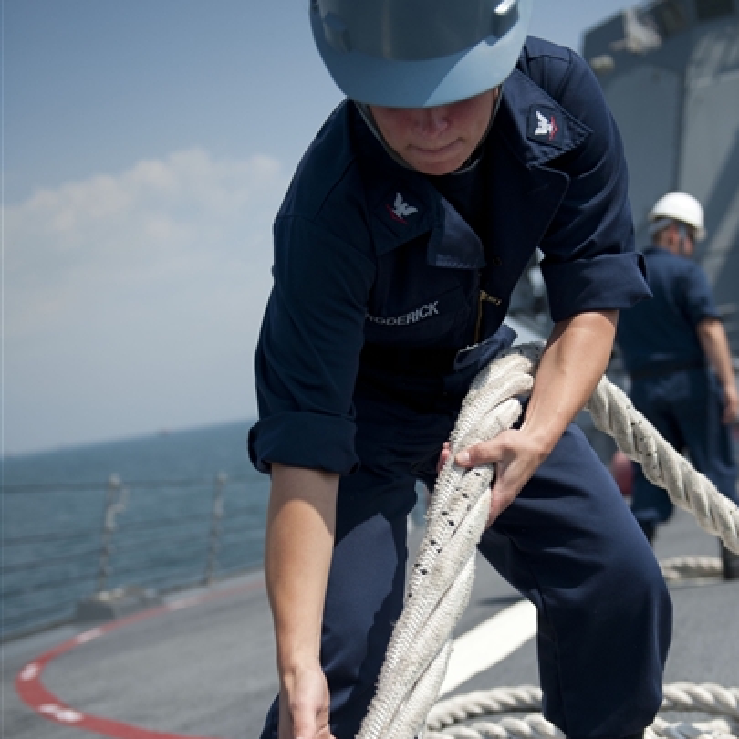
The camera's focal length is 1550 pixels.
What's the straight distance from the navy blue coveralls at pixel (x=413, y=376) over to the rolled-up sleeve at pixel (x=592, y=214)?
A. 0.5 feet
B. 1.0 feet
B
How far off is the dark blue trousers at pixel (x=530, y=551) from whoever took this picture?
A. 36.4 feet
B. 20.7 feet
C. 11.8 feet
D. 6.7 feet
D
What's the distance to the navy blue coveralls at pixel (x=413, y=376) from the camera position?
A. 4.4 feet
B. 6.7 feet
B
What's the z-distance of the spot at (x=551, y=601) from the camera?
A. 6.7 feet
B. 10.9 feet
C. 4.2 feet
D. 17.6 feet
A
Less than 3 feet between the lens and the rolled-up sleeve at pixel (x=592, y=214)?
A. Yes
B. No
B
